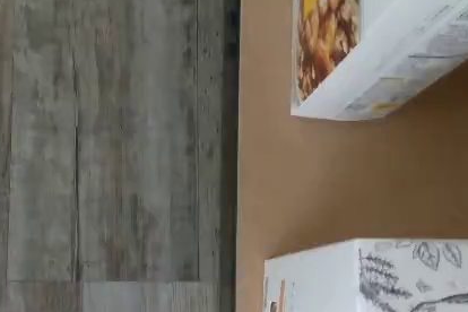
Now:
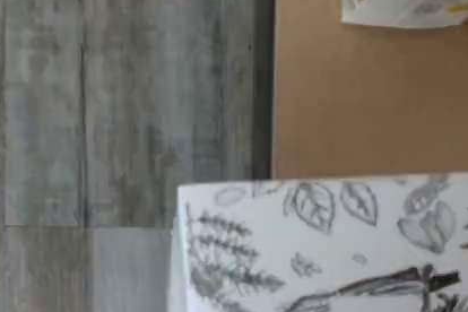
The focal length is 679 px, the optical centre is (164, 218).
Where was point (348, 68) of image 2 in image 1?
[297, 151]
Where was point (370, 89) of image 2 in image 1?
[314, 168]
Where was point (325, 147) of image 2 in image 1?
[279, 214]
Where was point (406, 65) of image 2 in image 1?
[343, 149]
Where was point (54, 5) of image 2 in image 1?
[54, 95]
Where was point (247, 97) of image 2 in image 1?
[215, 173]
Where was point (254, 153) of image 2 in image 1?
[222, 219]
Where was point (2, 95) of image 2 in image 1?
[8, 169]
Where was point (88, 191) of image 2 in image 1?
[80, 251]
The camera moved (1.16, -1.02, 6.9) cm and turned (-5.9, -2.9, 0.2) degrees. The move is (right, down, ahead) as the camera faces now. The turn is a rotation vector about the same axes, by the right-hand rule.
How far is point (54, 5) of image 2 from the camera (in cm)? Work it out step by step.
Same point in image 1: (54, 95)
Lens distortion: small
Corrected for the turn = (54, 95) rotated by (5.9, 2.9, -0.2) degrees = (86, 23)
Shift in x = 86 - 54 = 32 px
Pixels from centre = 86 - 164 = -78 px
Depth = (focal length · move right - pixels from centre · move ahead) / shift = (679 · 1.16 - (-78) · 6.9) / 32 = (787.64 - (-538.2)) / 32 = 1325.84 / 32 = 41.4 cm
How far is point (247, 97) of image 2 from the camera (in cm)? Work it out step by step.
Same point in image 1: (215, 173)
Lens distortion: small
Corrected for the turn = (215, 173) rotated by (5.9, 2.9, -0.2) degrees = (250, 101)
Shift in y = 101 - 97 = 4 px, too small to triangulate
Depth ≈ 41.2 cm
